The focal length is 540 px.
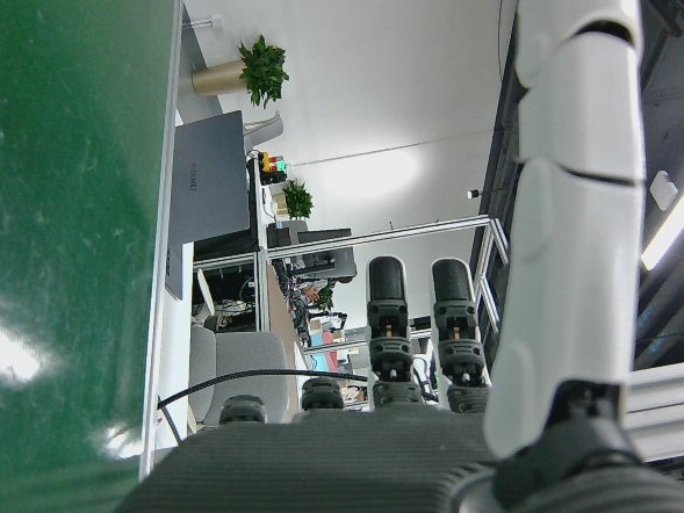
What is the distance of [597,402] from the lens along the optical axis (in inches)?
4.82

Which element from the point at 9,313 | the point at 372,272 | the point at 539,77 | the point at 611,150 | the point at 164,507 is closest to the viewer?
the point at 164,507

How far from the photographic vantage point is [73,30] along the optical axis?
310 mm

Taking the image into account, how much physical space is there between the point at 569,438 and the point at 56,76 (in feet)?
0.944

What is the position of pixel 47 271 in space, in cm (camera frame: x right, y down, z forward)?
(-13.0, 0.6, 23.5)

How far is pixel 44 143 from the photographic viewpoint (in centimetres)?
25.4

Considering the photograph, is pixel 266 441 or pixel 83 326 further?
pixel 83 326

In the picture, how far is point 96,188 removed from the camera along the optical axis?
11.63 inches

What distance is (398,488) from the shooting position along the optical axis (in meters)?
0.099

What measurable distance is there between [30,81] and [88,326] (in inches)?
4.72

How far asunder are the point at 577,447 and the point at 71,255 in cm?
23.3

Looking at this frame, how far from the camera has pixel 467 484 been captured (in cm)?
9.7

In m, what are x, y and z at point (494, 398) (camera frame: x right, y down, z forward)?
(0.035, 0.032, 0.123)

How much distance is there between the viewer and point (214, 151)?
3.810 ft

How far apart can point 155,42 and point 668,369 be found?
0.484 meters

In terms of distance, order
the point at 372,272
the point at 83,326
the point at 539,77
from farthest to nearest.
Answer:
the point at 372,272, the point at 83,326, the point at 539,77

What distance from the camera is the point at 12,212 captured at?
223 millimetres

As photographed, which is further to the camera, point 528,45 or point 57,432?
point 57,432

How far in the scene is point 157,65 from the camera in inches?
17.28

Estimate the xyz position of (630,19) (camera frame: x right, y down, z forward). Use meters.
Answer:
(0.085, -0.070, 0.159)

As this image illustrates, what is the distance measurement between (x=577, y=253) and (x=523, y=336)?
2.2 centimetres

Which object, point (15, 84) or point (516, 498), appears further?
point (15, 84)

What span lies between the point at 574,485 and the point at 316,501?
0.172 feet
